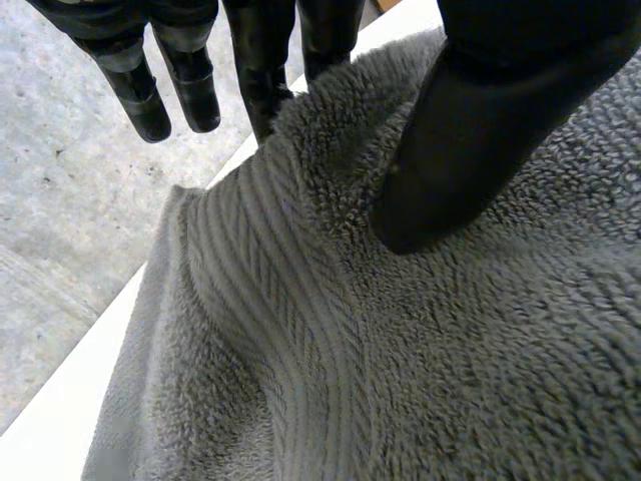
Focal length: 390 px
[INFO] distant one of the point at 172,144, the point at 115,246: the point at 172,144
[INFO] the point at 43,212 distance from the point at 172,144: 21.3 cm
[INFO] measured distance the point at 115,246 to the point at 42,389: 18.4 cm
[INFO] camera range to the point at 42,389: 42.1 cm
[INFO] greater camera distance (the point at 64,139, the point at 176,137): the point at 176,137
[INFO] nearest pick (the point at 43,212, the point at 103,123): the point at 43,212
